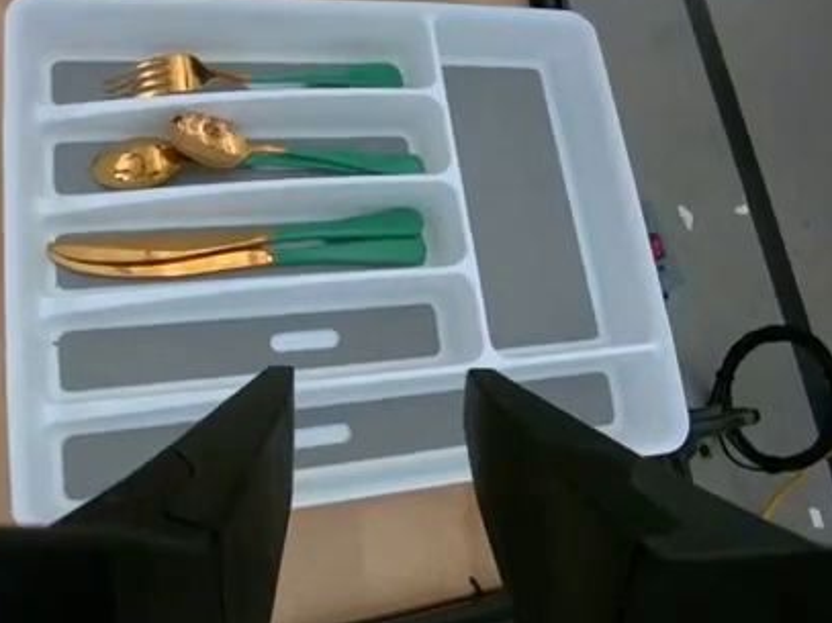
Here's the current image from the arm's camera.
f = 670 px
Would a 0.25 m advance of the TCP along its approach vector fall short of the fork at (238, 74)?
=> yes
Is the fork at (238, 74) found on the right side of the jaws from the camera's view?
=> no
